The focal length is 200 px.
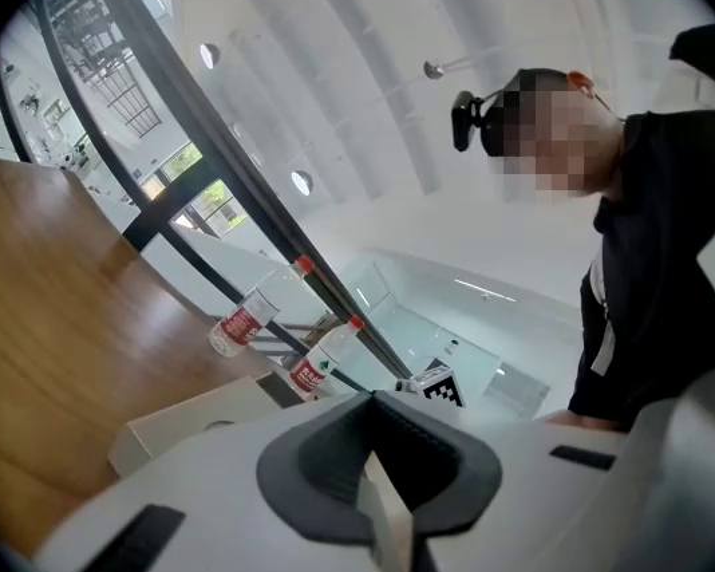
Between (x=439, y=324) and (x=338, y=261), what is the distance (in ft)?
7.313

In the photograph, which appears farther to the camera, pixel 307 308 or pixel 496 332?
pixel 496 332

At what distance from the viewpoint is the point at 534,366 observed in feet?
7.233

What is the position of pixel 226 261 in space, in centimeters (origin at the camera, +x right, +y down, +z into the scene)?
(-124.4, -23.9, 175.9)

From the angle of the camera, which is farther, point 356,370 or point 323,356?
point 356,370

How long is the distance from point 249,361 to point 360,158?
173.52 inches

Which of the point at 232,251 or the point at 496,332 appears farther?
the point at 496,332

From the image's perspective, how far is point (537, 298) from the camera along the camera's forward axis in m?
1.313

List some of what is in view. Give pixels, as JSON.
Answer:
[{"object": "box", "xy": [181, 429]}]

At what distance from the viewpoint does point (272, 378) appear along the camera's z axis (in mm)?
312

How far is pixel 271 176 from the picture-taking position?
6008mm

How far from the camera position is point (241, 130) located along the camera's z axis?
15.086ft

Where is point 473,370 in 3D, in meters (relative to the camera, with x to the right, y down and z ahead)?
(1.846, 1.347, 2.763)

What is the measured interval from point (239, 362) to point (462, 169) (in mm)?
3437

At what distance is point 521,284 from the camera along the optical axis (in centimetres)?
143.1

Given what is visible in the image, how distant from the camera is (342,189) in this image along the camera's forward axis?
4968 millimetres

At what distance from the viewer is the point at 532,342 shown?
2417mm

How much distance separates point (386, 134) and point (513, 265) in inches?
115.21
